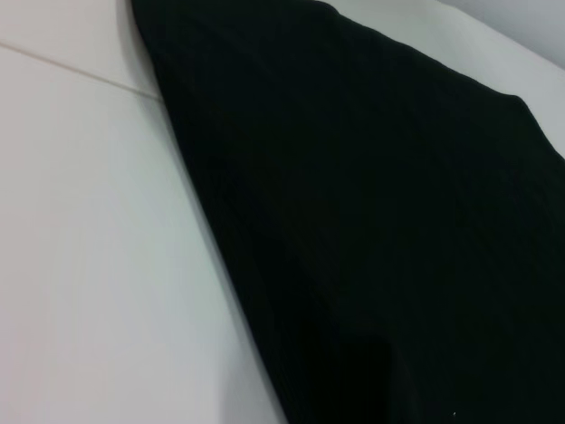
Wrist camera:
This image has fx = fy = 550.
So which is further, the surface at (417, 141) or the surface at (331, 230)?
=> The surface at (417, 141)
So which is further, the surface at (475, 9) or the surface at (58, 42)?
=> The surface at (475, 9)
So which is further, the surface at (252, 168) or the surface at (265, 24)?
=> The surface at (265, 24)
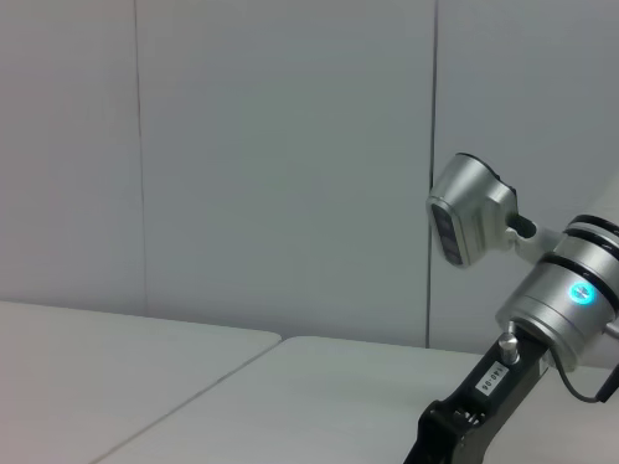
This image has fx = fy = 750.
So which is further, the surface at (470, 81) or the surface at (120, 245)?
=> The surface at (120, 245)
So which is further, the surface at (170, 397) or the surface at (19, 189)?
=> The surface at (19, 189)
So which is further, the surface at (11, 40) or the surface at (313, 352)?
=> The surface at (11, 40)
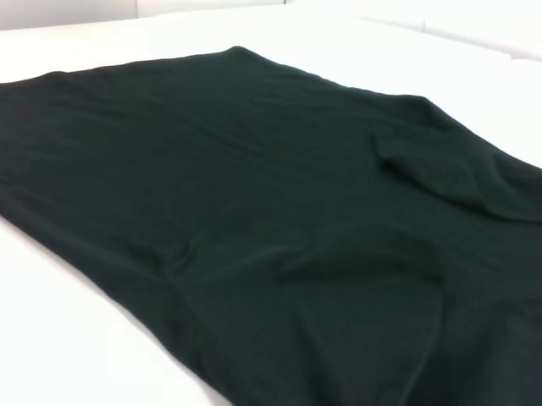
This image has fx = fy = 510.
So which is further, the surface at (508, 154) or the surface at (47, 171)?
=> The surface at (508, 154)
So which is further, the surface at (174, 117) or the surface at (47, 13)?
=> The surface at (47, 13)
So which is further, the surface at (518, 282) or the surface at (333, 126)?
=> The surface at (333, 126)
